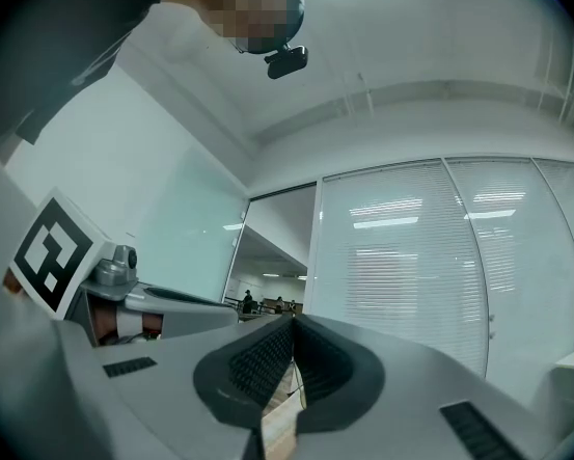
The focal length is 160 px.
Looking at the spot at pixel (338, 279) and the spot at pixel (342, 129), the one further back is the spot at pixel (342, 129).
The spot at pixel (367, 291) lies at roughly 0.8 m from the camera.
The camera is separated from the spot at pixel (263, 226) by 2.3 m.
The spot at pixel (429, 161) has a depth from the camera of 0.9 m.
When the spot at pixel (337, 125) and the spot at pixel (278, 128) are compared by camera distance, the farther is the spot at pixel (278, 128).
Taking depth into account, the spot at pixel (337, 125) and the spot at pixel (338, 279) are 1.9 m apart.
